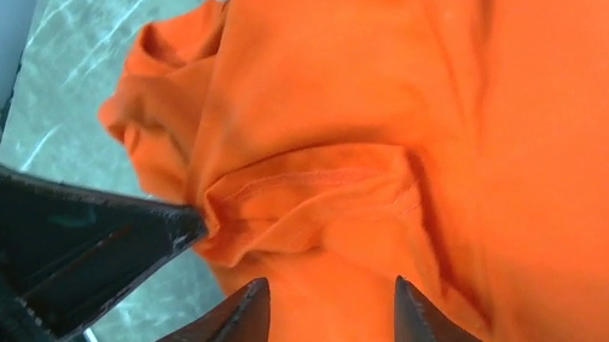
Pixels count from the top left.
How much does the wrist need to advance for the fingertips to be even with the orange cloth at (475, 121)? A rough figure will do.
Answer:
6 cm
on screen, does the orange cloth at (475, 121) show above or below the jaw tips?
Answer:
Above
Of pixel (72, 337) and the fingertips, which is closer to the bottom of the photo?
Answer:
Pixel (72, 337)
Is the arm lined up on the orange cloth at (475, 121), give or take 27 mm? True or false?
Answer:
False
